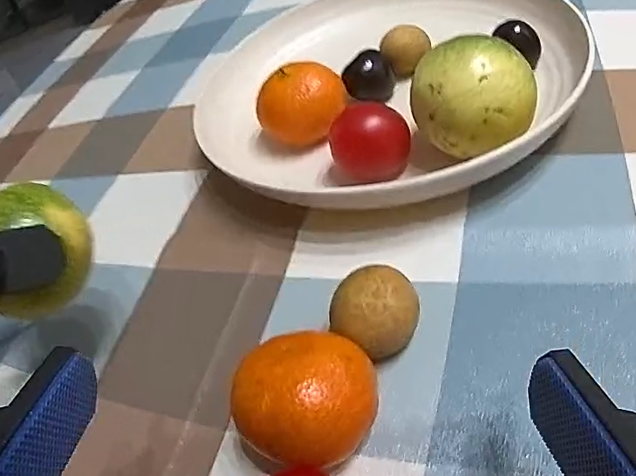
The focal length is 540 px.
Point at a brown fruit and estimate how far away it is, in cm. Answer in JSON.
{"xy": [375, 309], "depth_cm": 15.6}
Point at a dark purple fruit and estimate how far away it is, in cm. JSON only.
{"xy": [526, 37], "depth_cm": 23.8}
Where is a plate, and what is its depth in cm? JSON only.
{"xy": [448, 3], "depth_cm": 31.1}
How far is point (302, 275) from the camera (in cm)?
21.0
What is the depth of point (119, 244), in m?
0.261
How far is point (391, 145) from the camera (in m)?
0.212
